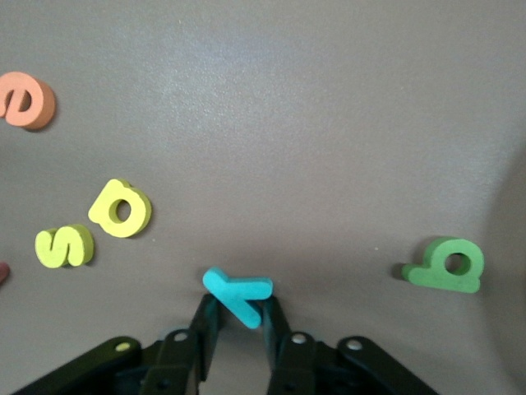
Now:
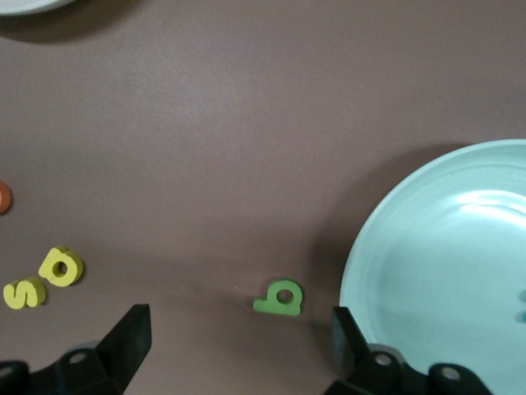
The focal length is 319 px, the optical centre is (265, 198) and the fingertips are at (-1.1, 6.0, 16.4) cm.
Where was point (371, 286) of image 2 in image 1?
out of view
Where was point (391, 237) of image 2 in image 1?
out of view
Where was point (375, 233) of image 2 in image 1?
out of view
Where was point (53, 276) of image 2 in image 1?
[110, 222]
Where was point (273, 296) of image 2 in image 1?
[440, 263]
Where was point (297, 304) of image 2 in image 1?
[476, 275]
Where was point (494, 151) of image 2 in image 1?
out of view
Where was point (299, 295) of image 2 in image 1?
[480, 262]
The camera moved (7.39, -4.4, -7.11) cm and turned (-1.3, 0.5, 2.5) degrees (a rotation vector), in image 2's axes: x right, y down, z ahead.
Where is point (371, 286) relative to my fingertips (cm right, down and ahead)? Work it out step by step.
Match in image 1: out of view, so can't triangulate
Estimated depth: about 21.0 cm
Right of the camera = (x - centre x) * depth / focal length = (371 - 265) * 21.0 / 319 = 7.0 cm
Down from the camera = (y - centre y) * depth / focal length = (286 - 198) * 21.0 / 319 = 5.8 cm
Offset = (right, down, depth) - fingertips = (7.0, 5.8, 21.0) - (-1.1, 6.0, 16.4) = (8.1, -0.2, 4.6) cm
Would the fingertips close on that exact spot? no
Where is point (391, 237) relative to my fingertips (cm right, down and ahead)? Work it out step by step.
Match in image 1: out of view, so can't triangulate
Estimated depth: about 20.6 cm
Right of the camera = (x - centre x) * depth / focal length = (391 - 265) * 20.6 / 319 = 8.1 cm
Down from the camera = (y - centre y) * depth / focal length = (237 - 198) * 20.6 / 319 = 2.5 cm
Offset = (right, down, depth) - fingertips = (8.1, 2.5, 20.6) - (-1.1, 6.0, 16.4) = (9.2, -3.5, 4.2) cm
Would the fingertips close on that exact spot? no
